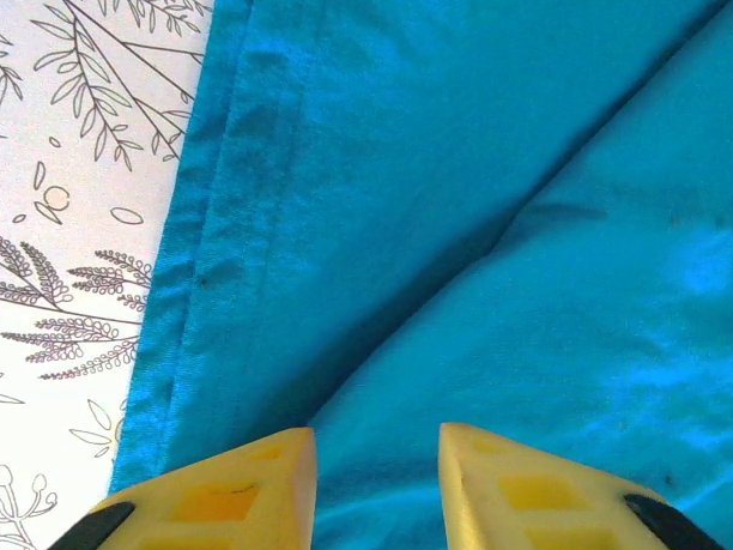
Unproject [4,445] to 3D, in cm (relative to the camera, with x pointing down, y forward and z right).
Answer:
(4.5, 12.2, -9.5)

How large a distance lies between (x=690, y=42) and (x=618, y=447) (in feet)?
0.58

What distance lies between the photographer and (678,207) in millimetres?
197

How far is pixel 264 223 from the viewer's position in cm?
13.8

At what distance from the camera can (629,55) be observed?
0.18 m

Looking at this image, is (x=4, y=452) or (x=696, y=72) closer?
(x=4, y=452)

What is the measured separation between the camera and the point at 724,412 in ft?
0.77

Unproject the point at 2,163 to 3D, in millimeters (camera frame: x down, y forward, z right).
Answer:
(-27, 114, -89)

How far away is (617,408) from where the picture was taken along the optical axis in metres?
0.20

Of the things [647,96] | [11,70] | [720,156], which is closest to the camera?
[11,70]

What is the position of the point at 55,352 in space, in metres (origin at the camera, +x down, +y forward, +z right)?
(0.021, 0.123, -0.083)

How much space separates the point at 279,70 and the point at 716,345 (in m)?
0.23

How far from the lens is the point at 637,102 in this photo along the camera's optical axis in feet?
0.59

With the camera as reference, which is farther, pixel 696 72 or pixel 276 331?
pixel 696 72

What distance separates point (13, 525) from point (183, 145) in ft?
0.37

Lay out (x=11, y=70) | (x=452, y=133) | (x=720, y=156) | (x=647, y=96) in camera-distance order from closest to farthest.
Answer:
(x=11, y=70) < (x=452, y=133) < (x=647, y=96) < (x=720, y=156)

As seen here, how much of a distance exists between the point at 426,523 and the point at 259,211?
13.1 cm

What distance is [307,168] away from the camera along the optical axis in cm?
14.1

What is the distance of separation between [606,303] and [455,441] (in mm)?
140

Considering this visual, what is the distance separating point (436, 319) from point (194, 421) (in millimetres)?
84

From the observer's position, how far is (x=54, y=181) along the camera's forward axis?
11.9 centimetres

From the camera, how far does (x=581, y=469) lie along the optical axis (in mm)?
71

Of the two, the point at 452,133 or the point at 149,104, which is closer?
the point at 149,104
